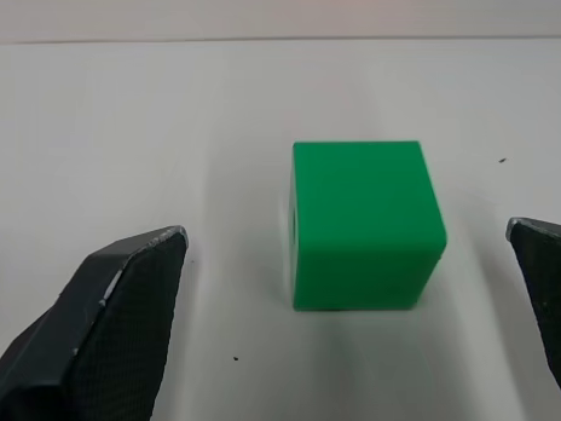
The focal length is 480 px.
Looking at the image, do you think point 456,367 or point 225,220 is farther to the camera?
point 225,220

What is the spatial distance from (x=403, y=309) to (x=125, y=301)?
0.068m

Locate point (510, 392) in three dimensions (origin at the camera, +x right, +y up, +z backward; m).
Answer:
(0.051, -0.040, -0.102)

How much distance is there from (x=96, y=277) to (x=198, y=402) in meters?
0.044

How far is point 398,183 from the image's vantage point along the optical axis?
0.319 ft

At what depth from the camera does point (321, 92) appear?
16.2cm

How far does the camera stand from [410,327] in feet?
0.364

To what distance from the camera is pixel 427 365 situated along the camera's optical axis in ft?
0.349

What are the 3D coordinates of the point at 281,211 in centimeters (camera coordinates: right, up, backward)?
(0.0, 0.0, -12.8)

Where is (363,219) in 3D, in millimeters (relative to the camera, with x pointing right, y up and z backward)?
(16, -2, -91)

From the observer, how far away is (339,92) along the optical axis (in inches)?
6.40

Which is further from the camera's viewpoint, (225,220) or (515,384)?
(225,220)

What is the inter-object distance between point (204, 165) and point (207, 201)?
0.013 m

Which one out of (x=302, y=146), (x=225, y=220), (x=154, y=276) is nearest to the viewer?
(x=154, y=276)

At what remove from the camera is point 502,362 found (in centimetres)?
10.6

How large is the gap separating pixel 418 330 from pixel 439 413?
1.8cm

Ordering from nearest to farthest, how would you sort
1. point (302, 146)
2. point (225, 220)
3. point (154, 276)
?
1. point (154, 276)
2. point (302, 146)
3. point (225, 220)

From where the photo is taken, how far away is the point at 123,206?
12.8cm

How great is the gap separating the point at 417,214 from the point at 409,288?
0.72 inches

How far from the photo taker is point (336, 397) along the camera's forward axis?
10.2cm

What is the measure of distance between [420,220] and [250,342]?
1.87 inches

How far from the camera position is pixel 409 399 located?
0.335ft

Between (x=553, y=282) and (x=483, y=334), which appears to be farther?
(x=483, y=334)
